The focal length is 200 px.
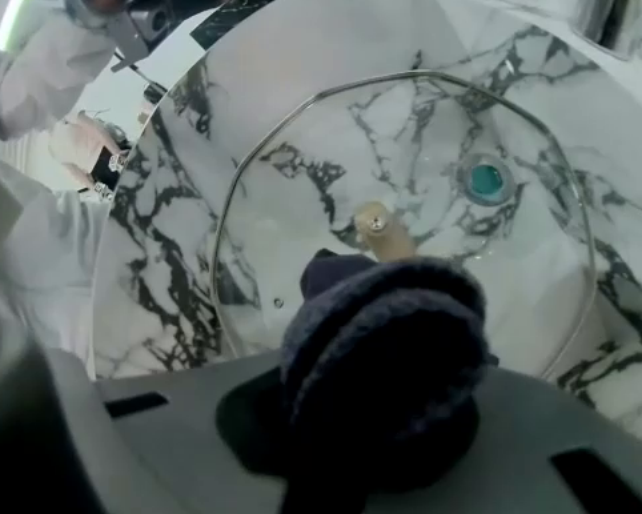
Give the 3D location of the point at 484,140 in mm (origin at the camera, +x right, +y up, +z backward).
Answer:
(174, 126, -153)

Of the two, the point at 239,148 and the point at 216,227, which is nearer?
the point at 216,227

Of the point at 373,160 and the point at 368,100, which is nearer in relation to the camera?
the point at 373,160

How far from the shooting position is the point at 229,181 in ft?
0.878

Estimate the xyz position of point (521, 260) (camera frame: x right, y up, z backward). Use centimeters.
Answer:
(17.3, -0.6, -12.5)

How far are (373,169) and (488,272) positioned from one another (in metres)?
0.159

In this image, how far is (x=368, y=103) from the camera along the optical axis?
23.4 cm

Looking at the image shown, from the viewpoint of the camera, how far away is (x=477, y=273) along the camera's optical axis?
14.3 centimetres

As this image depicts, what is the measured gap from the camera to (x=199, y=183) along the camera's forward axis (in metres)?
0.213

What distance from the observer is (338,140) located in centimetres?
23.9

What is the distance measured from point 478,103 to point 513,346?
0.816ft

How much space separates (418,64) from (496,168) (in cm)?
19.7

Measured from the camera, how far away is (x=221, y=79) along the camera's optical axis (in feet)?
0.584

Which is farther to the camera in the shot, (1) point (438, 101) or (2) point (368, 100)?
(2) point (368, 100)

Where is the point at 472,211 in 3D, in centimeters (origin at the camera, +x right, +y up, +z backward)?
(14.0, 4.2, -15.2)

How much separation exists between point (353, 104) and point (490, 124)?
0.190 meters

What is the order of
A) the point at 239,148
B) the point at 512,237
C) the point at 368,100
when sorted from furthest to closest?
the point at 239,148 → the point at 368,100 → the point at 512,237

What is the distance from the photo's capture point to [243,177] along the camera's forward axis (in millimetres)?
303

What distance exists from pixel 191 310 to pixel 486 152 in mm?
323

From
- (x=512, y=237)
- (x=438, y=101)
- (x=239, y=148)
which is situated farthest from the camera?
(x=239, y=148)

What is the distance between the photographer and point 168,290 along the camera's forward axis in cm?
14.7

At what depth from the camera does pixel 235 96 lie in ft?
0.665

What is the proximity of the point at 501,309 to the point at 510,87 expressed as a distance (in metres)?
0.194
